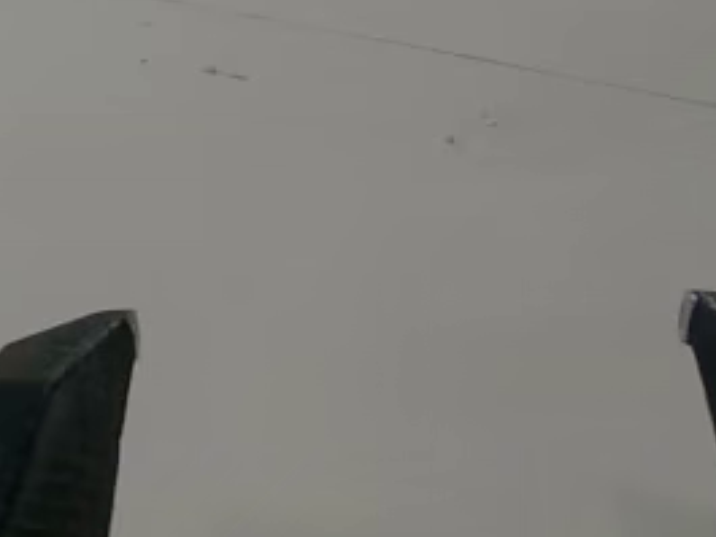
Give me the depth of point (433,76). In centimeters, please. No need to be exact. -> That's 24 cm.
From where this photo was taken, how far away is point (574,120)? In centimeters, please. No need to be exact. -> 23 cm.
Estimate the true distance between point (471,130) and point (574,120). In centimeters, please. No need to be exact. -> That's roughly 2 cm.
